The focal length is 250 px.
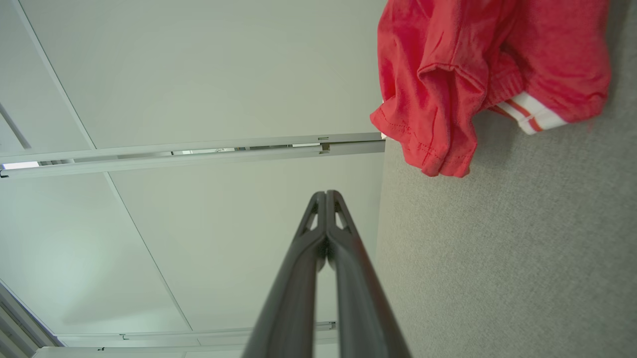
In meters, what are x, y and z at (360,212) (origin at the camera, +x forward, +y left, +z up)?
(0.953, -0.164, -0.134)

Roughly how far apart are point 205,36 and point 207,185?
1.483 ft

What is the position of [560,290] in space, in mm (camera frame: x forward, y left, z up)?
(151, -157, -73)

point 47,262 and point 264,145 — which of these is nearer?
point 264,145

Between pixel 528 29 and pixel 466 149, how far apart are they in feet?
0.26

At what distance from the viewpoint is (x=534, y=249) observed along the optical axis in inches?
6.54

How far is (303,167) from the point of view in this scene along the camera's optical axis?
0.82 meters

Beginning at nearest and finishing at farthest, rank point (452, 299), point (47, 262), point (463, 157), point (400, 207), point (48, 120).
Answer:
1. point (463, 157)
2. point (452, 299)
3. point (400, 207)
4. point (48, 120)
5. point (47, 262)

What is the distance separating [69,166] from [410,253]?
1.02 metres

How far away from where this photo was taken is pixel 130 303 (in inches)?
43.06

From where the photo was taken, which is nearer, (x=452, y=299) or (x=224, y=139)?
(x=452, y=299)

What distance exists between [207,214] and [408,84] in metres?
0.87

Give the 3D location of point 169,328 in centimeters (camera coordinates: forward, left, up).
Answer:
(121.8, 75.1, -77.1)

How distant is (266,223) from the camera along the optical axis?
0.90 meters

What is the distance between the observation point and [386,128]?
23.2cm

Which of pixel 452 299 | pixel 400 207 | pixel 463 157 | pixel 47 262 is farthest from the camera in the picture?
pixel 47 262

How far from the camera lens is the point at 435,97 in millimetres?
163

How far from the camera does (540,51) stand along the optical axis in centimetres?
13.3

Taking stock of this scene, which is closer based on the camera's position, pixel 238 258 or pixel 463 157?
pixel 463 157

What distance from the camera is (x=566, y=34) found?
0.12 m

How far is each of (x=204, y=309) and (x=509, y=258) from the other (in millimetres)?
1321

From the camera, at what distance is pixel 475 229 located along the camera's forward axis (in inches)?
8.68

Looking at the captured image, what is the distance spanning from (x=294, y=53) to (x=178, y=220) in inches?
27.58
